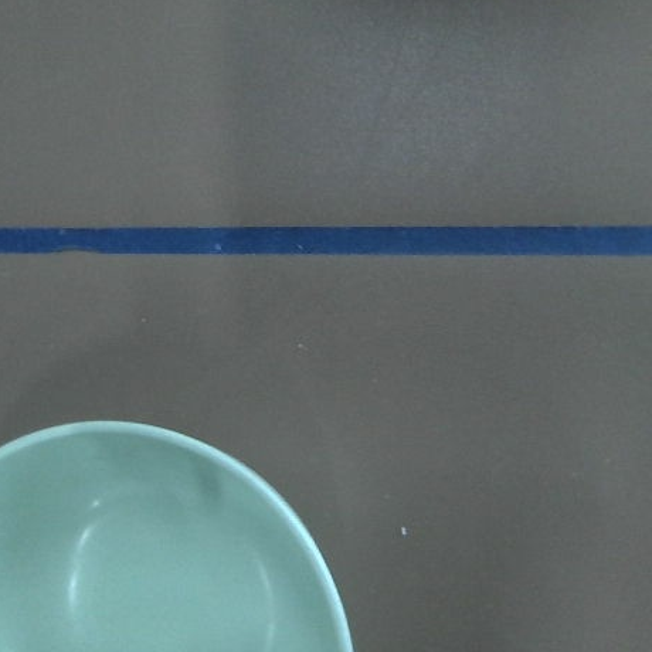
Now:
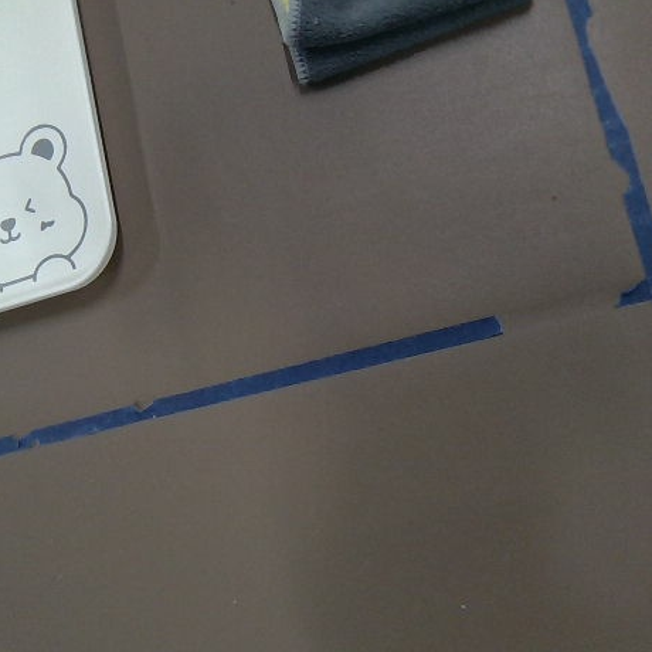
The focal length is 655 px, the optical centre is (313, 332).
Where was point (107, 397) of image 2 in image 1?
out of view
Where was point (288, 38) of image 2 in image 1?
out of view
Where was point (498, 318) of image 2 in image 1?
out of view
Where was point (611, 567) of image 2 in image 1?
out of view
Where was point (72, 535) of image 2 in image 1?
out of view
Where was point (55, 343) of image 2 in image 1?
out of view
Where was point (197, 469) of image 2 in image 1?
out of view
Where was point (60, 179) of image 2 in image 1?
out of view
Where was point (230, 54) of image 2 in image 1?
out of view
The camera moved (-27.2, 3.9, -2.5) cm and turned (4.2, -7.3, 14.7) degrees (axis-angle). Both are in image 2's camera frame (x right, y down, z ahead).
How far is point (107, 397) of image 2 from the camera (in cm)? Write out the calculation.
In image 1: out of view, so can't triangulate
Depth ≈ 36.3 cm
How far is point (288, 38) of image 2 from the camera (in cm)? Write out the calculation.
In image 1: out of view, so can't triangulate
Depth ≈ 33.3 cm
